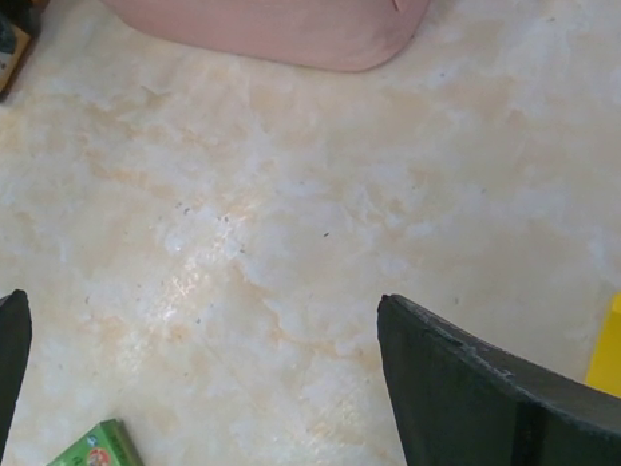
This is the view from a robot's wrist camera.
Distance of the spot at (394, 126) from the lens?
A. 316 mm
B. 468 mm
A
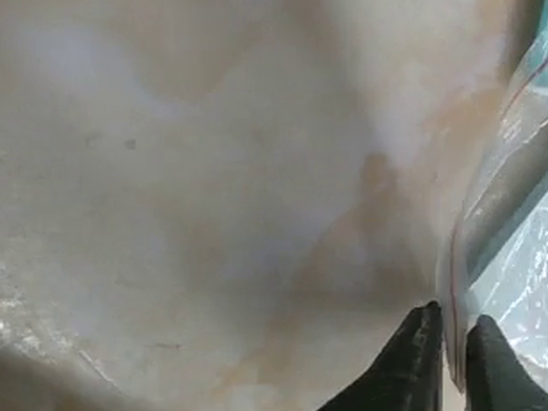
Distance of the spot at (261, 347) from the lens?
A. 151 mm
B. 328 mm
A
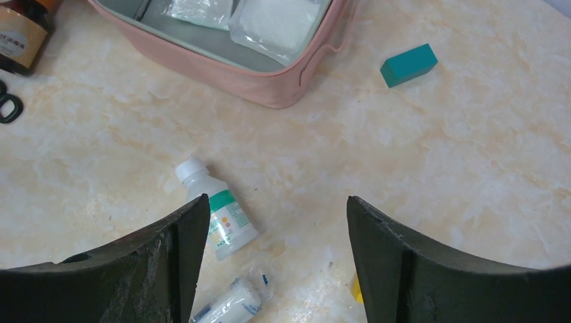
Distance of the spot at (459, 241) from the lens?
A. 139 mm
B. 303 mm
B
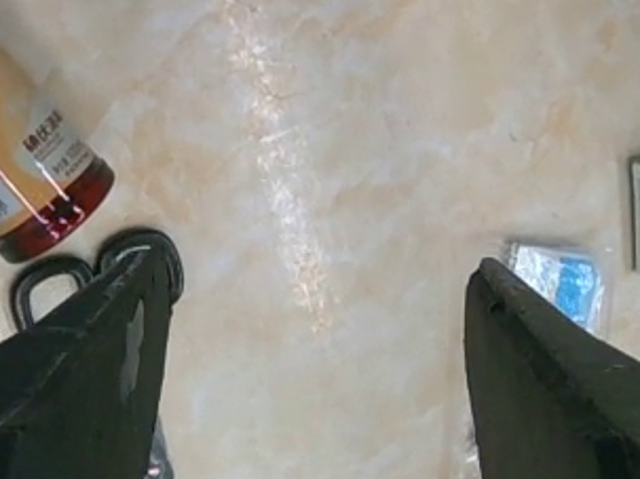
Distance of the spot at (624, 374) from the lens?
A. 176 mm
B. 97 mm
B
